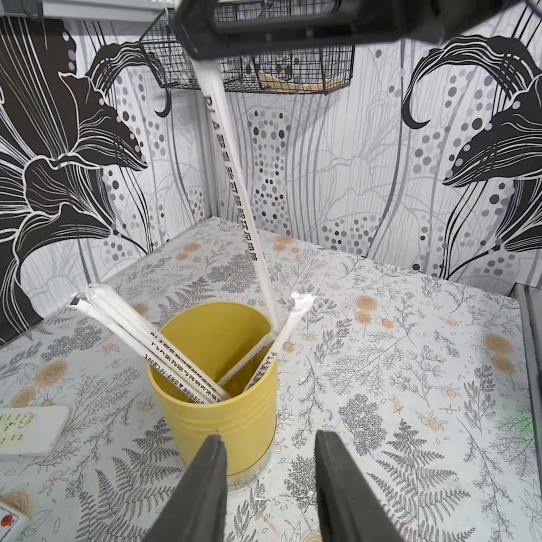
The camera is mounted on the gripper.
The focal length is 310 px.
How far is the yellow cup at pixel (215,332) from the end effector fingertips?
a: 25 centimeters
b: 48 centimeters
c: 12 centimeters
a
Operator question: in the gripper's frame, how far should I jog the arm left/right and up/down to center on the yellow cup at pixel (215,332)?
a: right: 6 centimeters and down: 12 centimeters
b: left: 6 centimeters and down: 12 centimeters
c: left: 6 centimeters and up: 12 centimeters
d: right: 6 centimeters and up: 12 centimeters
b
